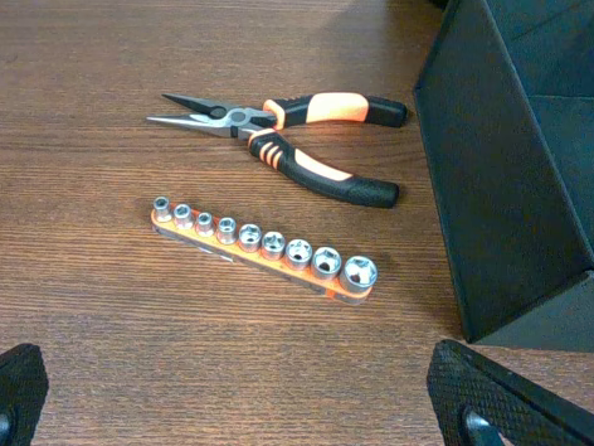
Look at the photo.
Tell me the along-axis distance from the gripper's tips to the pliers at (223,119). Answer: 19.4 centimetres
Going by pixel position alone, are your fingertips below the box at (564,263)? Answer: Yep
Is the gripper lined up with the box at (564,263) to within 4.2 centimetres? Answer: Nope
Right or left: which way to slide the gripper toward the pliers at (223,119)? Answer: Left
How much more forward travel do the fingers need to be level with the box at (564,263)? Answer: 4.0 centimetres
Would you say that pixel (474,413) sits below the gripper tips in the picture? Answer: Yep
